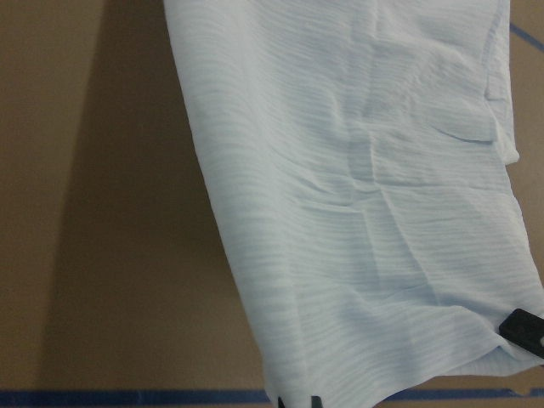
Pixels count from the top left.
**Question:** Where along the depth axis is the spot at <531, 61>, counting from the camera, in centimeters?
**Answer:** 42.7 centimeters

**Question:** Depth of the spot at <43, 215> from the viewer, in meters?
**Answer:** 0.213 meters

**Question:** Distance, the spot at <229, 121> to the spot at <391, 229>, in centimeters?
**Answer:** 15.2 centimeters

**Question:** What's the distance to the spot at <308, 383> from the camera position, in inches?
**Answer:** 6.6 inches

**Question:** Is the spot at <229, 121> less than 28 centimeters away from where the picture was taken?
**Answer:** yes

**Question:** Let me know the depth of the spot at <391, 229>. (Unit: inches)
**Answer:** 11.3 inches

